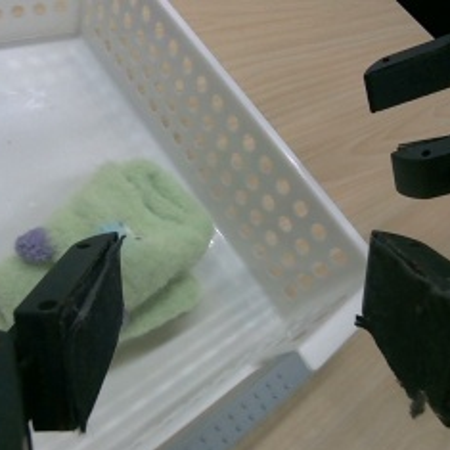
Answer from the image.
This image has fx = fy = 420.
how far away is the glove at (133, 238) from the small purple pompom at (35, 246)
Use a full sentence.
In the real scene, the small purple pompom and the glove are separated by 4.3 centimeters, point to point.
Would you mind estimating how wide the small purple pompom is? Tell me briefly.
In reality, the small purple pompom is 1.5 centimeters wide.
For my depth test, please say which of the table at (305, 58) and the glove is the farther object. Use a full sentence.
Comparing how far the table and the glove are from the camera, the farther is the table.
